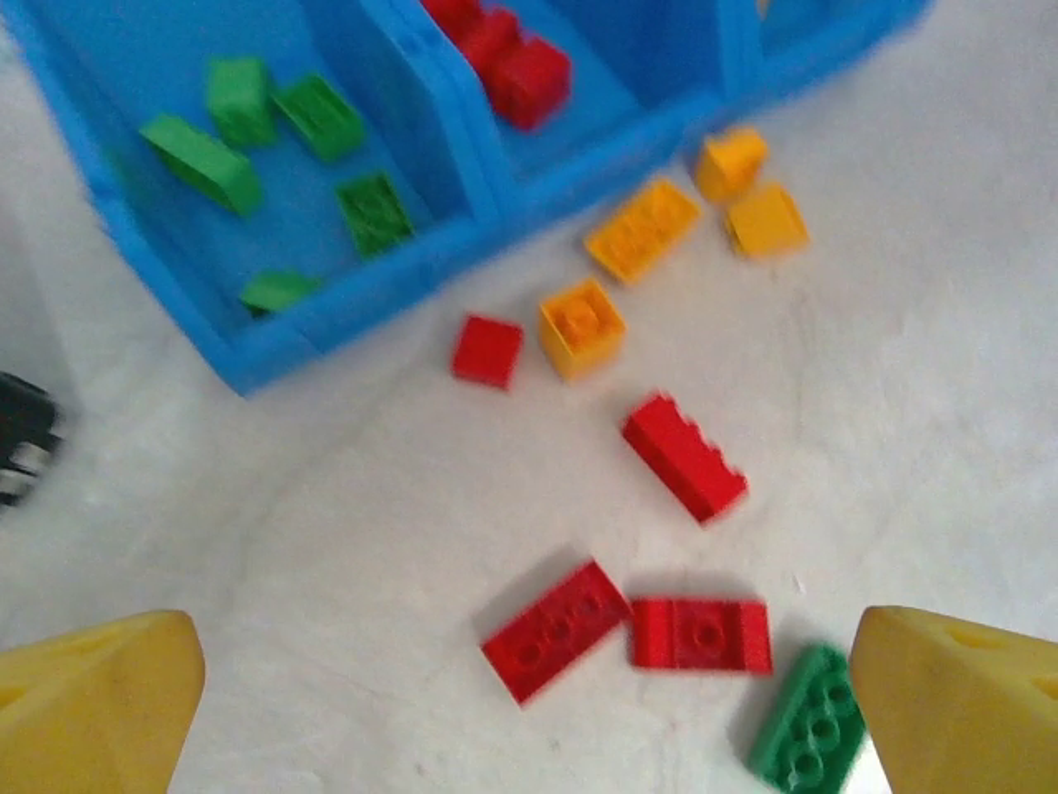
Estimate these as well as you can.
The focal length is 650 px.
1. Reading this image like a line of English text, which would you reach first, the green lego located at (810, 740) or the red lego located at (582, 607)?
the red lego
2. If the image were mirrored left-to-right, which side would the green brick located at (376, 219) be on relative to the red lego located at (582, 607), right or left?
right
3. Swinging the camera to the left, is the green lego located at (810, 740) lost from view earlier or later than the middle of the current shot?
earlier
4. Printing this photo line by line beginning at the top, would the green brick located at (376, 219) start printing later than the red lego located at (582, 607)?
no
